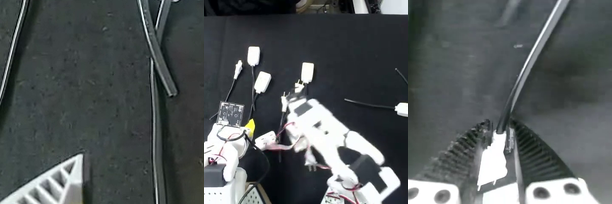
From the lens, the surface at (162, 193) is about 194 mm away.
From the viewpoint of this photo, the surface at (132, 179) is 199 mm away.
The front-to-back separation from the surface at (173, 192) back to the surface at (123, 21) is 32 mm.
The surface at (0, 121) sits 220 mm from the camera.
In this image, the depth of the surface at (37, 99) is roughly 220 mm.
